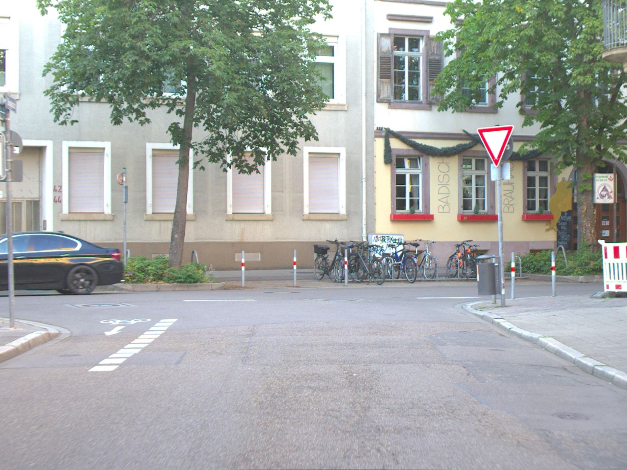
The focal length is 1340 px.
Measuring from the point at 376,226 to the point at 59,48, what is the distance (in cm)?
1128

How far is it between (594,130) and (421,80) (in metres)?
7.28

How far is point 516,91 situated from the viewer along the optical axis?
39297mm

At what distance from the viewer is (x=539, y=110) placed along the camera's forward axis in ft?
148

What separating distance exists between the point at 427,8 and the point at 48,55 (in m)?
12.4

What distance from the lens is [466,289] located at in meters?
32.5

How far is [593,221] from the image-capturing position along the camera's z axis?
128ft

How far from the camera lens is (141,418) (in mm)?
10647

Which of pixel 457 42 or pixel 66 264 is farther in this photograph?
pixel 457 42

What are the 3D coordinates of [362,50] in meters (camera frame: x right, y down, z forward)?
(1.54, -5.82, 42.56)

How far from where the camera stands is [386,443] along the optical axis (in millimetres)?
9195

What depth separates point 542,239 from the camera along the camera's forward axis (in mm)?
45013

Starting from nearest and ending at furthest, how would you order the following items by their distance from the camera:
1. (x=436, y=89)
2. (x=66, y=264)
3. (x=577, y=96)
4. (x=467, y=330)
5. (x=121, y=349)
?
(x=121, y=349) → (x=467, y=330) → (x=66, y=264) → (x=577, y=96) → (x=436, y=89)

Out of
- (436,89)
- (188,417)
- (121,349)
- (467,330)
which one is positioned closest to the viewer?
(188,417)

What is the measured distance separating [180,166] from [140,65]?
928cm

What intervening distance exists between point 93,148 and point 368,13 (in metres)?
9.87

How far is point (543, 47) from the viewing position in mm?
35599

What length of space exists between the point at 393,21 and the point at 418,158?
4.45 metres

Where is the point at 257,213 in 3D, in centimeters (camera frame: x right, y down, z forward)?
(-171, -65, 4123)

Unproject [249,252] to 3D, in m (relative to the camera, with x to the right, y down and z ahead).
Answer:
(-1.95, 0.52, 41.14)

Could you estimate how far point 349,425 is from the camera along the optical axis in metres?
10.2

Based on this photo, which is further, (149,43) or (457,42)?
(457,42)

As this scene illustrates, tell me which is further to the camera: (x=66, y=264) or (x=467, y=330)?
(x=66, y=264)
